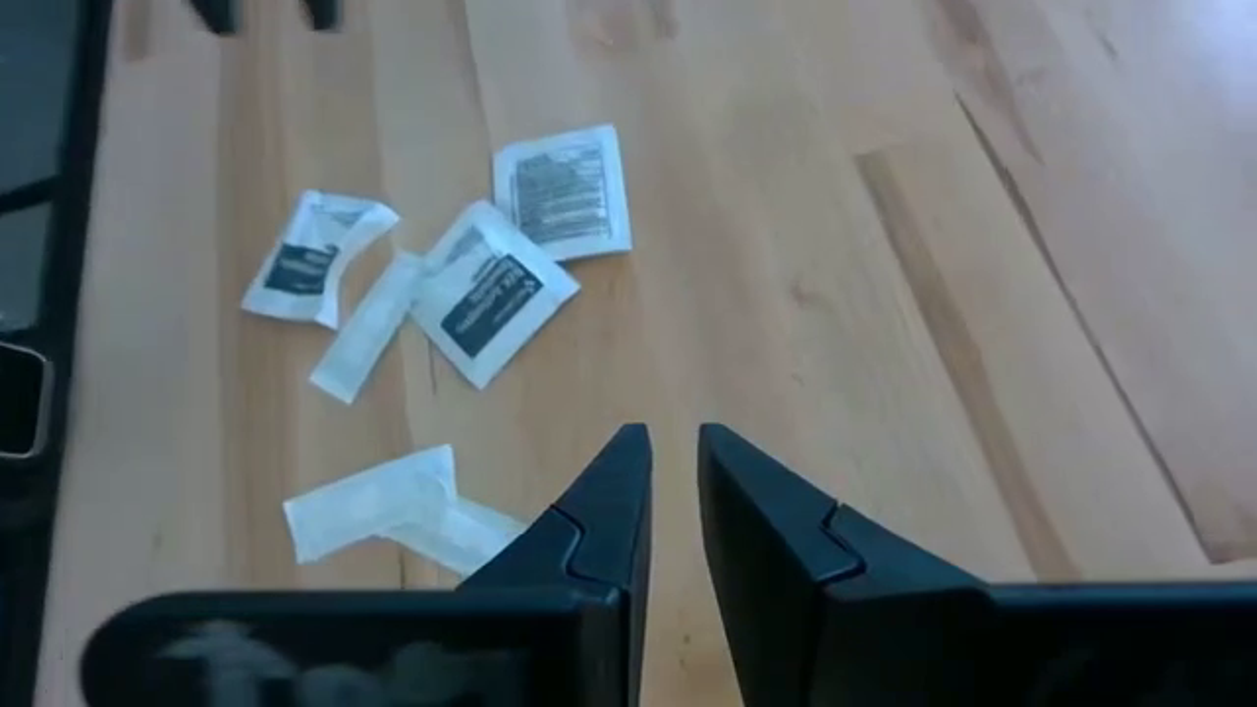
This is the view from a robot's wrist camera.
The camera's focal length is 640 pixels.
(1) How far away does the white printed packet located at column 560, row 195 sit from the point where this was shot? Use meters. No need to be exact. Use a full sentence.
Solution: The z-distance from the camera to the white printed packet located at column 560, row 195 is 0.24 m.
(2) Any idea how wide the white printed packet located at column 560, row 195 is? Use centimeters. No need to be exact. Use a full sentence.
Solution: For the white printed packet located at column 560, row 195, the width is 5 cm.
